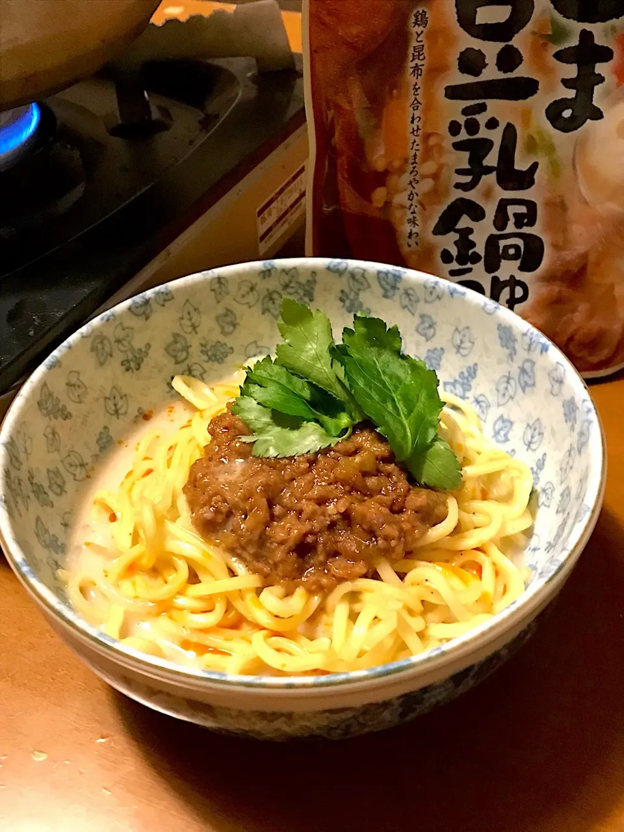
Q: Longest visible extent of the ground meat sauce?
A: My estimate is 0.075 m.
Q: Grasp planning: width of the green herb leaf at (398, 398)?
A: I'd say 0.023 m.
Q: Length of the green herb leaf at (398, 398)?
A: Probably 0.057 m.
